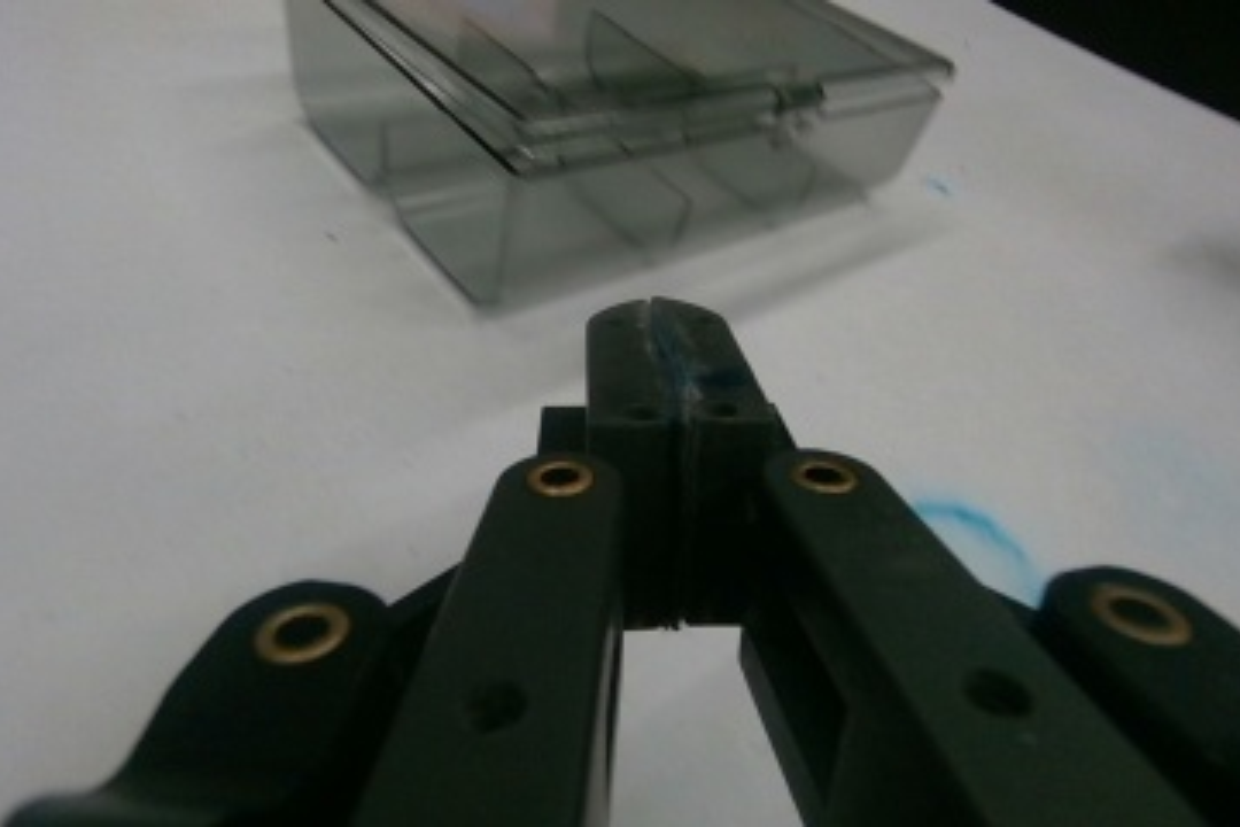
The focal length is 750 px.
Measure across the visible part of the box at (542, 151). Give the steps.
True size ≈ 20.0 cm
Opposite edges: (335, 151), (907, 151)
Size in the image = 907 - 335 = 572 px
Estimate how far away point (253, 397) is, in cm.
16.3
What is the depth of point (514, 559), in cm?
6.6
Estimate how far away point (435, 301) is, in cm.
19.7
